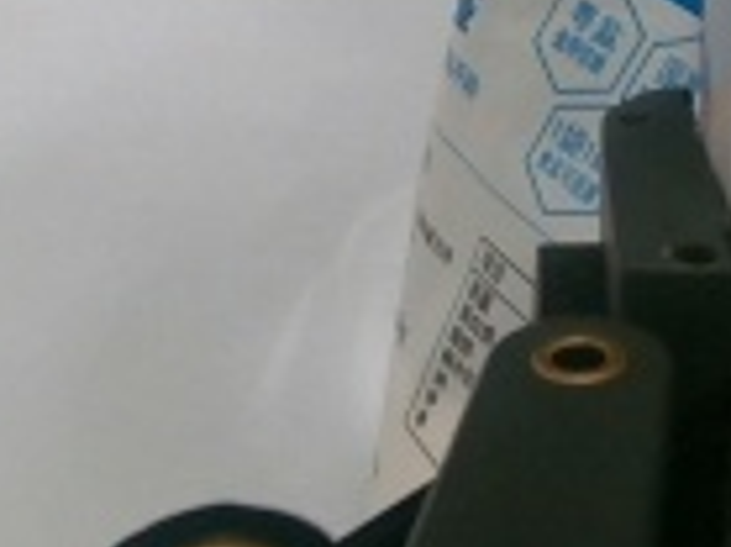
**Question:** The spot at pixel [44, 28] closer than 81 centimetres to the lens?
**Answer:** Yes

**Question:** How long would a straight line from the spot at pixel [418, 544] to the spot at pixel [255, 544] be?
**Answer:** 1.0 centimetres

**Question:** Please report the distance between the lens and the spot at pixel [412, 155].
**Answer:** 37.1 centimetres

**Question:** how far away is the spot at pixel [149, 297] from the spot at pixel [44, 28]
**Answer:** 11.3 centimetres

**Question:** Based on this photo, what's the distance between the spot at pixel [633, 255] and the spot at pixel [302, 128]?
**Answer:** 29.4 centimetres

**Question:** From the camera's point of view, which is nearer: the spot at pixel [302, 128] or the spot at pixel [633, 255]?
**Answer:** The spot at pixel [633, 255]

